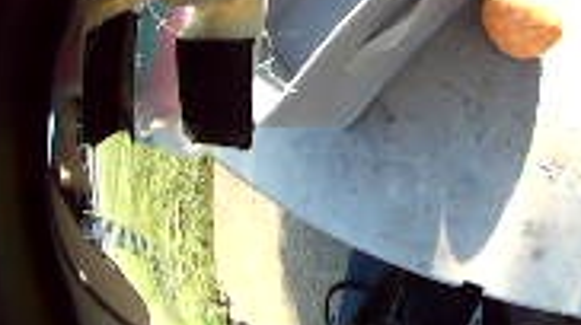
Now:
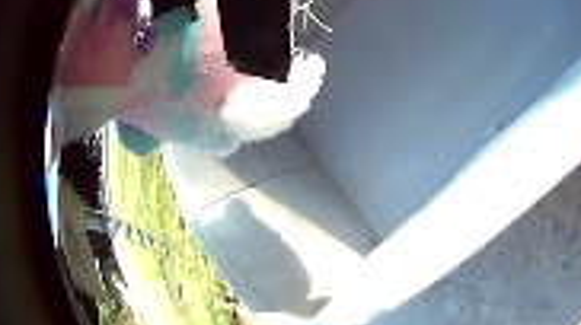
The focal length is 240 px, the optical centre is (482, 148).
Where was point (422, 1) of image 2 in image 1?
out of view
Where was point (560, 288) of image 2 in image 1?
[480, 161]
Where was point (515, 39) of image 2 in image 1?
out of view
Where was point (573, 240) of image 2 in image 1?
[481, 112]
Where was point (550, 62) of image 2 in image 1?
out of view
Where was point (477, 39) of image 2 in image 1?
out of view
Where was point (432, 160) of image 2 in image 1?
hidden
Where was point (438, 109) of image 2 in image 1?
hidden
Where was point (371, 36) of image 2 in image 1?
out of view
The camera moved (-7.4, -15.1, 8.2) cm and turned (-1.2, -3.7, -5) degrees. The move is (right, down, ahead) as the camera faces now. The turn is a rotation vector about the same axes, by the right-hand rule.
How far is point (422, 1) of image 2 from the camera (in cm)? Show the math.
Match in image 1: out of view, so can't triangulate
Depth: about 21.2 cm
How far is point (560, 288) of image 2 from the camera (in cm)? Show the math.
Match in image 1: (480, 161)
Lens distortion: too large to triangulate
Depth: about 24.6 cm
